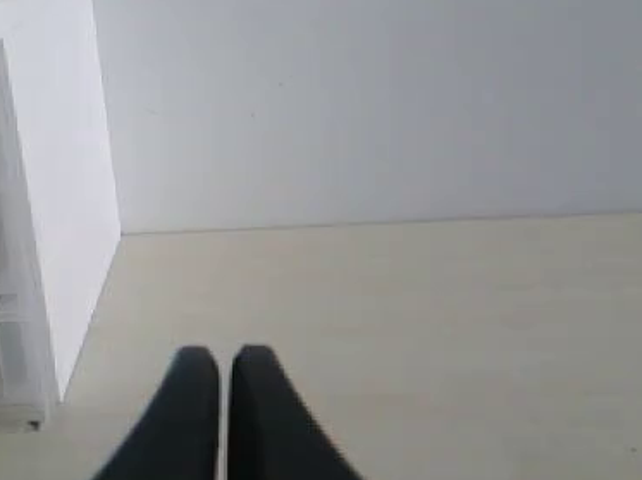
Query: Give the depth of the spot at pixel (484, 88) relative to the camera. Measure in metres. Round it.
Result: 0.66 metres
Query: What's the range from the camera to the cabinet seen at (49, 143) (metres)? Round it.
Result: 0.48 metres
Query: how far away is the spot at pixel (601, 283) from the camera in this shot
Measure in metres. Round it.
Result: 0.61 metres
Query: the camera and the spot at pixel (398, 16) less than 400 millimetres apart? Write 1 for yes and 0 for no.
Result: 0
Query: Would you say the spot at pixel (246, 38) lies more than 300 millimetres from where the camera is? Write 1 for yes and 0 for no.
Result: 1
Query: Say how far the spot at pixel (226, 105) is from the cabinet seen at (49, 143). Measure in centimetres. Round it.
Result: 20 centimetres
